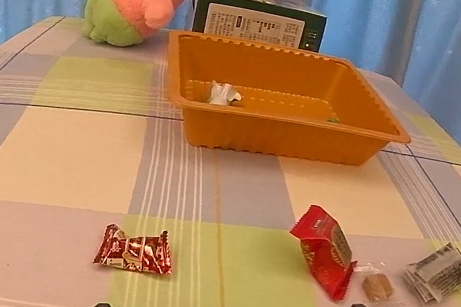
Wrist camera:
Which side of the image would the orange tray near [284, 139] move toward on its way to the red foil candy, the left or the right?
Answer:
left
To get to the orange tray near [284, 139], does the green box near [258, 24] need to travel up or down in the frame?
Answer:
down
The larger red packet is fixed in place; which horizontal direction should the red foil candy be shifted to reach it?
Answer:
right
